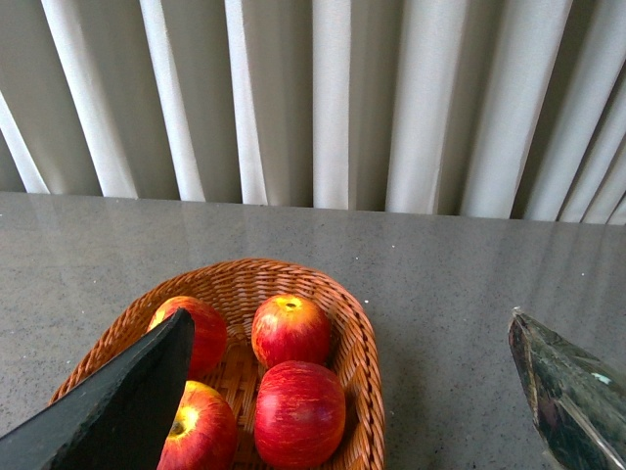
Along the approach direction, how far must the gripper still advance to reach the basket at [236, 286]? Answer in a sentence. The gripper's remaining advance to be level with the basket at [236, 286] is 27.1 cm.
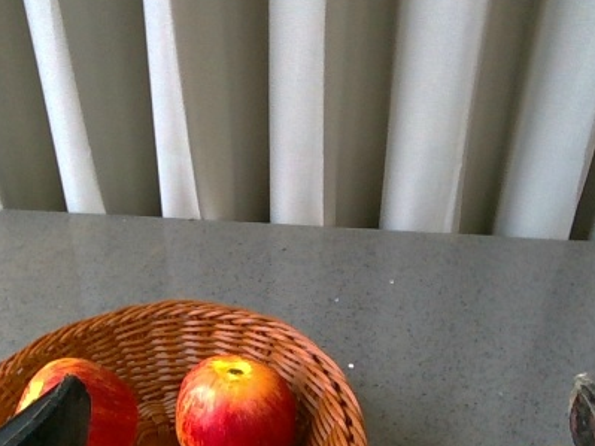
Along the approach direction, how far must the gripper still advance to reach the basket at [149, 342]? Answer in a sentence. The gripper's remaining advance to be level with the basket at [149, 342] is 27.0 cm.
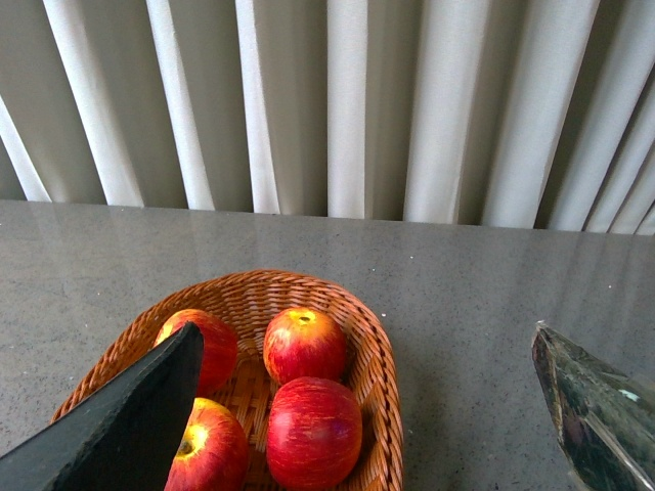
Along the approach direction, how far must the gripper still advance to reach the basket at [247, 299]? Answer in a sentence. The gripper's remaining advance to be level with the basket at [247, 299] is 27.1 cm.
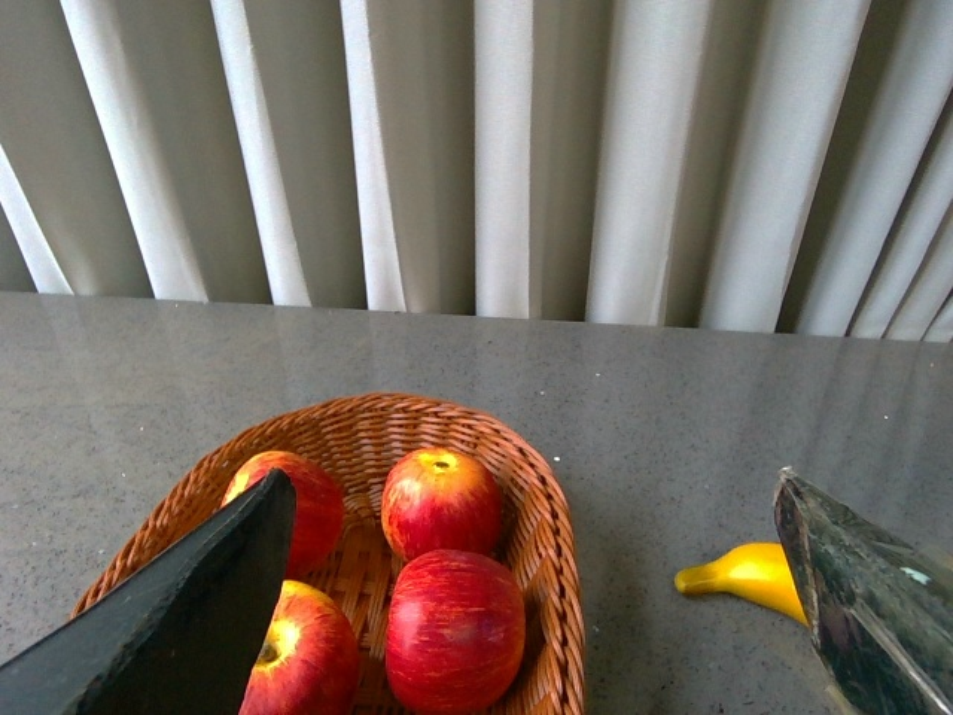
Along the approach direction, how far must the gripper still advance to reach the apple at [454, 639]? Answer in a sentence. The gripper's remaining advance to be level with the apple at [454, 639] is 8.2 cm.
